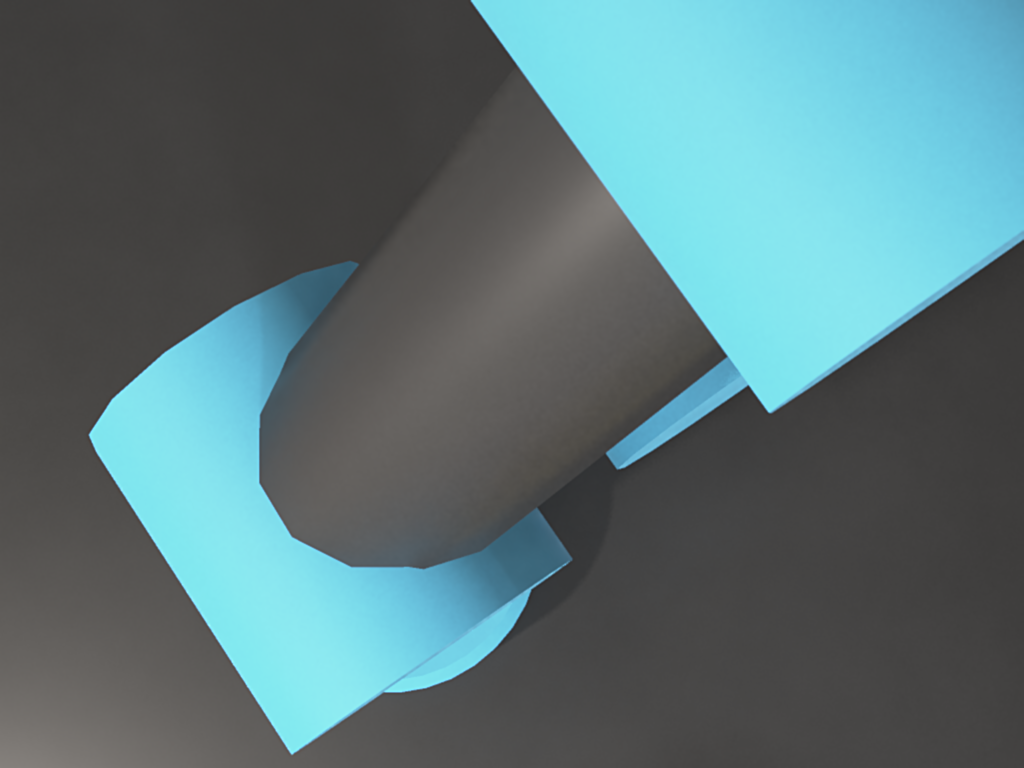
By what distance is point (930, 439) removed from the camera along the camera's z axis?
0.506m

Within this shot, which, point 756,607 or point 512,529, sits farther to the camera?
point 756,607

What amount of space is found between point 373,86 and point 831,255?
1.248 ft

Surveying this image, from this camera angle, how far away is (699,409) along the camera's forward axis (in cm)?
36.5

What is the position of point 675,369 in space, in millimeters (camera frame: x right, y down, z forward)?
(26, -2, 226)

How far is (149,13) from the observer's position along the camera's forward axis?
1.743 ft

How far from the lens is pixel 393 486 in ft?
0.859

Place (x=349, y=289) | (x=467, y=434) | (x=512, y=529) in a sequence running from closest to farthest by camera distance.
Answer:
(x=467, y=434), (x=349, y=289), (x=512, y=529)

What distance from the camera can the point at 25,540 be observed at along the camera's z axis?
19.72 inches

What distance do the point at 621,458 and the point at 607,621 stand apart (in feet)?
0.462

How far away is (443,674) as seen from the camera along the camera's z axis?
1.512 feet

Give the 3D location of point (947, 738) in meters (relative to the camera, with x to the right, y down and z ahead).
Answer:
(0.148, 0.121, 0.490)

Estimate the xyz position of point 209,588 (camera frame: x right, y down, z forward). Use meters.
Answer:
(-0.063, 0.042, 0.299)

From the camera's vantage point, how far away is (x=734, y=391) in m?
0.399

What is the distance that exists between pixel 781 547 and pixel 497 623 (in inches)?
4.23

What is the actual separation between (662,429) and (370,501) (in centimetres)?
10.6

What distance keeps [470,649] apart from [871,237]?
12.48 inches

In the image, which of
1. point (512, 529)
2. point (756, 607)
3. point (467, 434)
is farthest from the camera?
point (756, 607)

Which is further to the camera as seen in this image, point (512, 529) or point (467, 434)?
point (512, 529)

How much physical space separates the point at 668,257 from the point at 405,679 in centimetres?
29.4

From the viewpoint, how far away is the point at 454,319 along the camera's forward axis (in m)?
0.230

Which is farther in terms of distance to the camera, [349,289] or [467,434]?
[349,289]

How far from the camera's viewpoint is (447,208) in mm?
229
